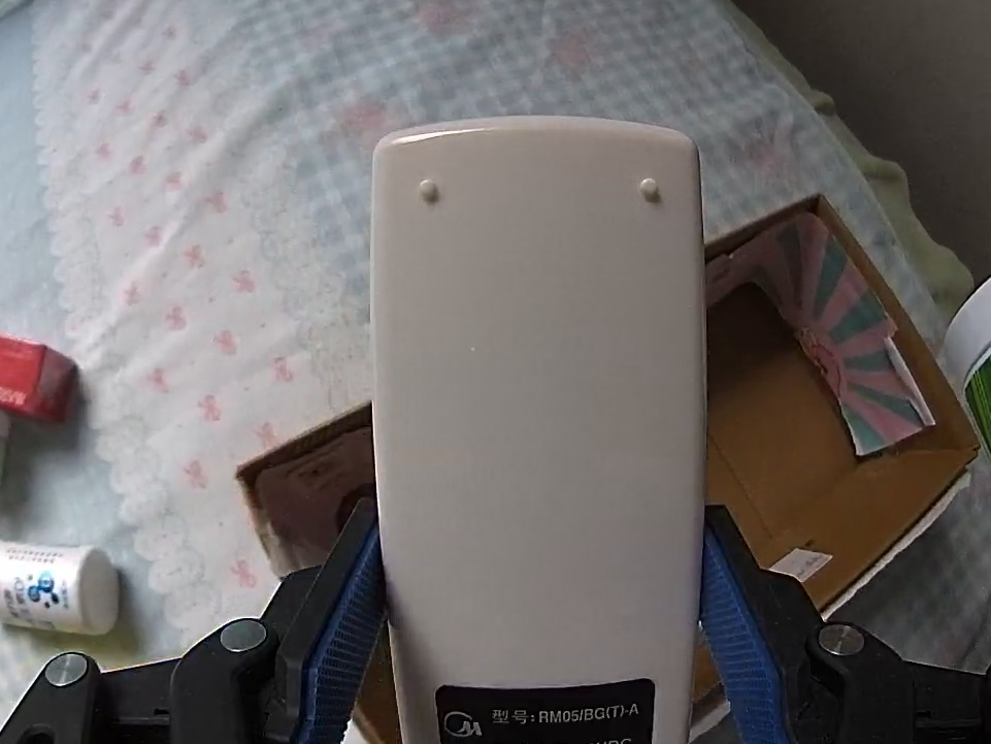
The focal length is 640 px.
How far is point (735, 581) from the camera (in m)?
0.09
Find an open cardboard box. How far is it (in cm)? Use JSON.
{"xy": [843, 467], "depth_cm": 35.7}
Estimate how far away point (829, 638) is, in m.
0.07
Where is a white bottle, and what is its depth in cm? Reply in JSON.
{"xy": [38, 585], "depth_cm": 23.5}
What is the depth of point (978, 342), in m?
0.15
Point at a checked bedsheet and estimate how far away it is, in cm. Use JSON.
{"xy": [215, 135], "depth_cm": 36.8}
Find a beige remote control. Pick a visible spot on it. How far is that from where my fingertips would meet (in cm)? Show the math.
Where the fingertips would meet: pixel (542, 521), depth ≈ 13.1 cm
Beige remote control: pixel (533, 446), depth ≈ 9.9 cm
Forward = object depth - fingertip depth = 9.9 - 13.1 = -3.2 cm
Right of the fingertips ≈ -0.1 cm
Down from the fingertips ≈ -2.0 cm
Total distance = √(forward² + right² + down²) = √((-3.2)² + (-0.1)² + (-2.0)²) = 3.8 cm
